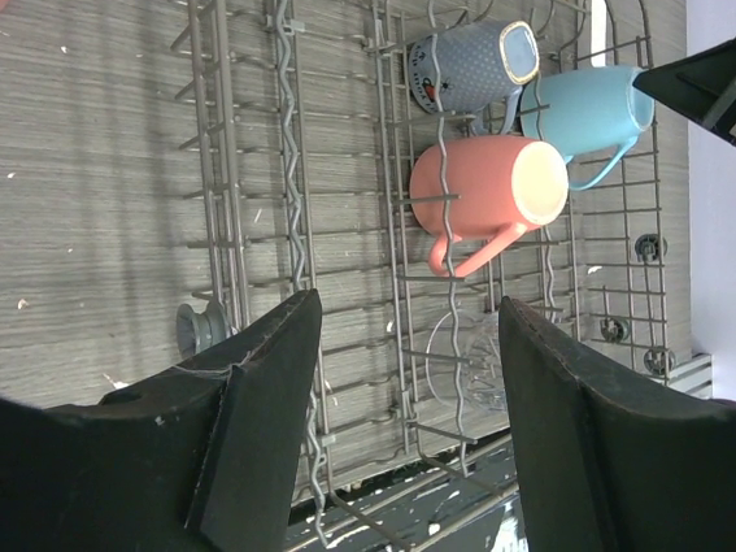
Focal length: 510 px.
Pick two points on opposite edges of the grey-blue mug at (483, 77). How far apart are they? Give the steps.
Physical size ≈ 9.8 cm
Edges: (409, 77), (532, 77)
Size in pixels = 532 - 409 = 123 px
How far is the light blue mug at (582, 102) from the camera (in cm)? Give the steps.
Physical size ≈ 9.8 cm
Edges: (559, 74), (625, 153)
Size in pixels = √((625 - 559)² + (153 - 74)²) = 103 px
Distance = focal length × physical size / size in pixels = 510 × 9.8 / 103 = 48.5 cm
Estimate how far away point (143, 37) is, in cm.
29.2
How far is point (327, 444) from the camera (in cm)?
36.6
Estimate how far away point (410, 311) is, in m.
0.416
